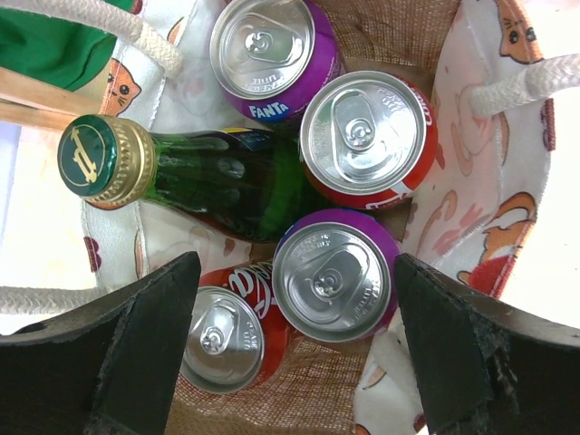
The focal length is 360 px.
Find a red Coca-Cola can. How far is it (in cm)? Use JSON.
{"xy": [369, 140], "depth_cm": 15.3}
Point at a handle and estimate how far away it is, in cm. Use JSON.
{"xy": [97, 14], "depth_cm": 12.7}
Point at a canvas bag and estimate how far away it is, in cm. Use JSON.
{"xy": [387, 398], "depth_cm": 13.5}
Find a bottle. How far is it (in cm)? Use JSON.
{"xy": [238, 178], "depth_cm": 16.5}
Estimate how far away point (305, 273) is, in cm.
16.4
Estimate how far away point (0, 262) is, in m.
0.387
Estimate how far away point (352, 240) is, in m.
0.159
